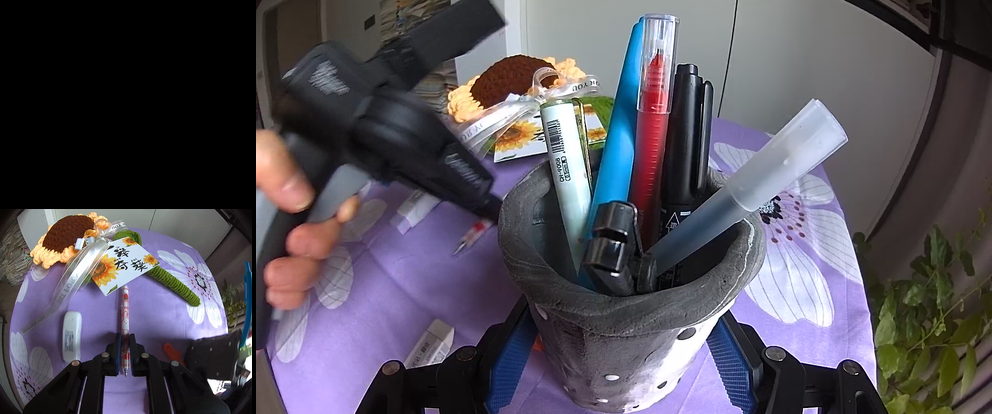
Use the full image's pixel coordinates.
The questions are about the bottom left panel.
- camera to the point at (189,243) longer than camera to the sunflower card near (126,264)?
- Yes.
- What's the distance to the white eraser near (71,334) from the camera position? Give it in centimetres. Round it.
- 10cm.
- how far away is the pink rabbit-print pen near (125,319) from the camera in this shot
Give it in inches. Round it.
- 5in.
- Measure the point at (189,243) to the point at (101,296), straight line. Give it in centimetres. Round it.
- 69cm.
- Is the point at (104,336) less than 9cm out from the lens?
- No.
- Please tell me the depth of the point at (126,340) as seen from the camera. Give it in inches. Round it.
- 5in.
